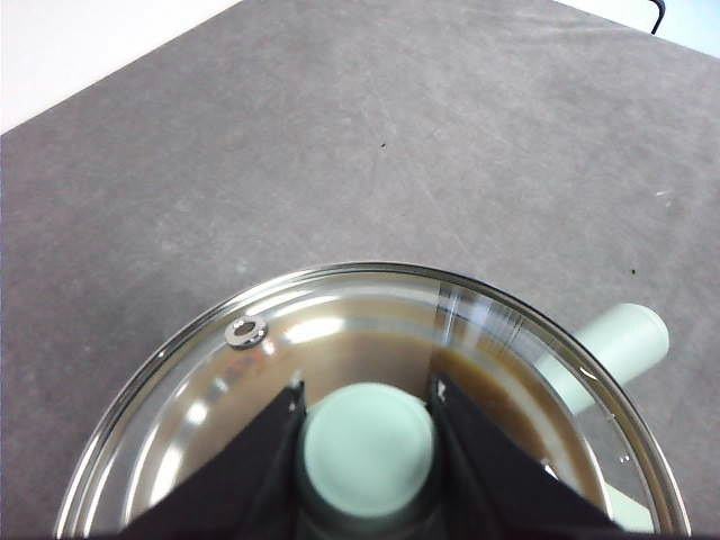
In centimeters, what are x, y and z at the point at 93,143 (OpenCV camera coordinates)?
(-25.1, -11.6, 46.9)

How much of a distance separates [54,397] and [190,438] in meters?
0.237

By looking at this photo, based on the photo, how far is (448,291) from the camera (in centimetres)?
17.2

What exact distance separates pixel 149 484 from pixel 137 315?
0.822 feet

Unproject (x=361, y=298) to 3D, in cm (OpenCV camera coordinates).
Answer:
(-0.2, 1.0, 17.2)

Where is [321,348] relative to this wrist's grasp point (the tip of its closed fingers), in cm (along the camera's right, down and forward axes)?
(-1.7, -0.4, 4.4)

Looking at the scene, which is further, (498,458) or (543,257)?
(543,257)

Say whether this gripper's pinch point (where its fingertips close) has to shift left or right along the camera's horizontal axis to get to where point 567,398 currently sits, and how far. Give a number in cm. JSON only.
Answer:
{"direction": "right", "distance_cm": 5.7}

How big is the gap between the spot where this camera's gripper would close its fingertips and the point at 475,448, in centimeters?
4.0

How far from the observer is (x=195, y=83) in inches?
20.75

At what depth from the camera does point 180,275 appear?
387mm

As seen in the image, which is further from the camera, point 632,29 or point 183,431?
point 632,29

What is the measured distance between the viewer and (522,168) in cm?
47.5

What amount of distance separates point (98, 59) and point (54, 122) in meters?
0.083

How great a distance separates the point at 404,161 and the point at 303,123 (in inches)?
4.30

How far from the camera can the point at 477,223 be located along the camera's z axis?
43.2 cm

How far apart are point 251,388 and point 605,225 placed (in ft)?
1.229

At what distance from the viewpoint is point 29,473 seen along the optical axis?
0.983 ft

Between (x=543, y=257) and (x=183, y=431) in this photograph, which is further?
(x=543, y=257)

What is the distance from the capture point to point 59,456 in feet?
1.003

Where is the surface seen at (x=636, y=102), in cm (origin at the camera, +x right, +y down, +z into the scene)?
(28.2, -17.7, 54.1)

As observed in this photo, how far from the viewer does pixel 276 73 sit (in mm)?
545

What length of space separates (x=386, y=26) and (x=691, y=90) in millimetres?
349

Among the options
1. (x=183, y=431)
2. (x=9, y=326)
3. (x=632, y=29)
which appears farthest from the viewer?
(x=632, y=29)

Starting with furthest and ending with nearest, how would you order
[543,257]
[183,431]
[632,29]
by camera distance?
[632,29], [543,257], [183,431]

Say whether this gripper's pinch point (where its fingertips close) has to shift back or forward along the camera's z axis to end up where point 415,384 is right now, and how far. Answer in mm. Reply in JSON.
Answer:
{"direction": "forward", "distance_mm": 38}

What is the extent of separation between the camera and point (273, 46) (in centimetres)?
57.6
